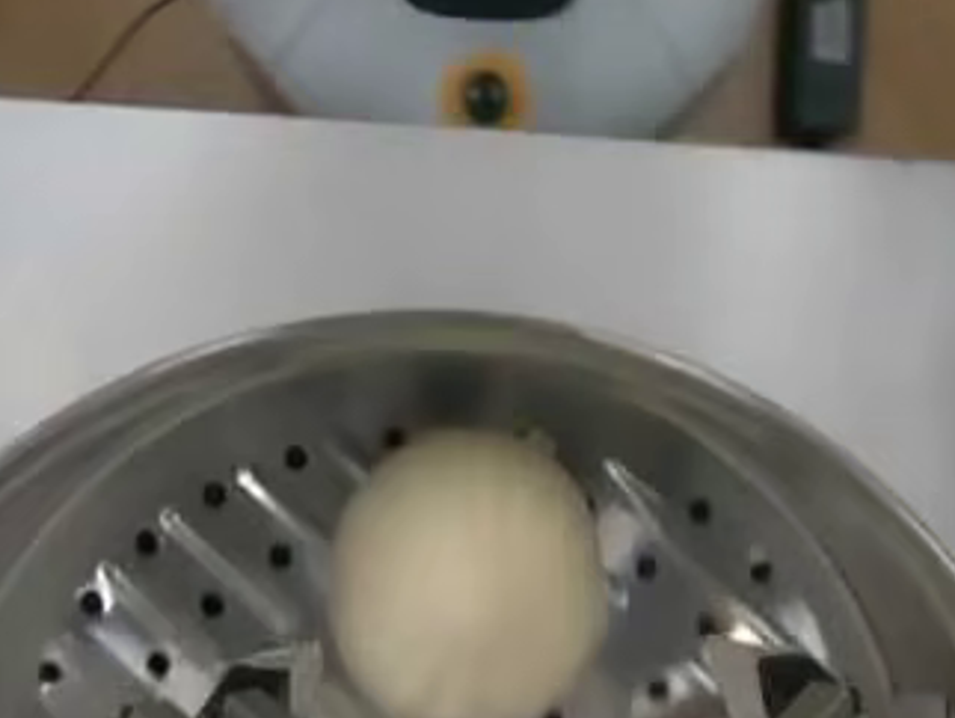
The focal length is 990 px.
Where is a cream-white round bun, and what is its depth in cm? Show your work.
Position in the image: (470, 574)
Edge pixels: (336, 581), (603, 581)
Size in the image = 603 - 336 = 267 px
Real size ≈ 6.7 cm
Distance from the camera = focal length · real size / size in the image = 990 · 6.7 / 267 = 24.8 cm
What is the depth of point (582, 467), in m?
0.274
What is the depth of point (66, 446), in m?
0.201
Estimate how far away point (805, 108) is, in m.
1.127
